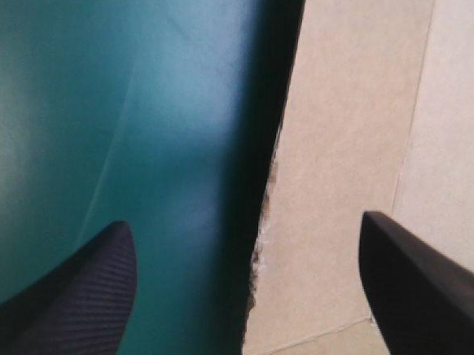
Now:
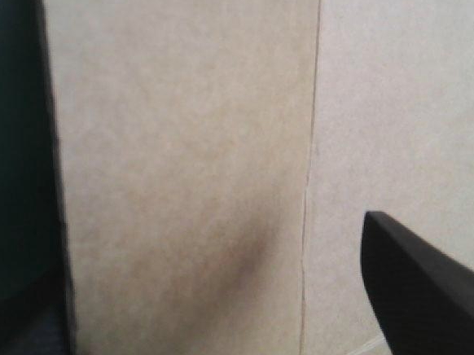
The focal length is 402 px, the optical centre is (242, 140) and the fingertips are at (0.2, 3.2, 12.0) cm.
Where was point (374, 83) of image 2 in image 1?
[457, 111]
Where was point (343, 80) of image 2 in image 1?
[435, 103]
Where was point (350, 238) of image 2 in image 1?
[428, 219]
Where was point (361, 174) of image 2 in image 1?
[442, 174]
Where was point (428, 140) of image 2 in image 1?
out of view
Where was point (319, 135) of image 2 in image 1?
[414, 135]
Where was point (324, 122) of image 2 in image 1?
[419, 127]
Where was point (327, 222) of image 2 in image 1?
[413, 200]
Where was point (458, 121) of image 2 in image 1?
out of view
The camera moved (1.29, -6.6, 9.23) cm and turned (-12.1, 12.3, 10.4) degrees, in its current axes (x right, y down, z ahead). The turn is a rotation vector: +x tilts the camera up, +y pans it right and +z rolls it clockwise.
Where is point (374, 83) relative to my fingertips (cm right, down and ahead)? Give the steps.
Same point in image 1: (457, 111)
Lens distortion: small
With the camera's turn undone = (457, 111) rotated by (12.1, -12.3, -10.4) degrees = (348, -1)
Parallax in y = -1 - 83 = -84 px
Pixels from centre = -1 - 140 = -141 px
Depth = (focal length · move down - pixels from centre · move ahead) / parallax = (402 · (-6.6) - (-141) · 9.23) / (-84) = (-2653.2 - (-1301.43)) / (-84) = -1351.77 / (-84) = 16.1 cm
Right of the camera = (x - centre x) · depth / focal length = (374 - 242) · 16.1 / 402 = 5.3 cm
Down from the camera = (y - centre y) · depth / focal length = (83 - 140) · 16.1 / 402 = -2.3 cm
Offset = (right, down, depth) - fingertips = (5.3, -2.3, 16.1) - (0.2, 3.2, 12.0) = (5.1, -5.5, 4.1) cm
Between the fingers? no
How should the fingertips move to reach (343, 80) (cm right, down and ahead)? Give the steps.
Same point in image 1: (435, 103)
Lens distortion: small
With the camera's turn undone = (435, 103) rotated by (12.1, -12.3, -10.4) degrees = (327, -6)
Parallax in y = -6 - 80 = -86 px
Pixels from centre = -6 - 140 = -146 px
Depth = (focal length · move down - pixels from centre · move ahead) / parallax = (402 · (-6.6) - (-146) · 9.23) / (-86) = (-2653.2 - (-1347.58)) / (-86) = -1305.62 / (-86) = 15.2 cm
Right of the camera = (x - centre x) · depth / focal length = (343 - 242) · 15.2 / 402 = 3.8 cm
Down from the camera = (y - centre y) · depth / focal length = (80 - 140) · 15.2 / 402 = -2.3 cm
Offset = (right, down, depth) - fingertips = (3.8, -2.3, 15.2) - (0.2, 3.2, 12.0) = (3.6, -5.5, 3.2) cm
Between the fingers? no
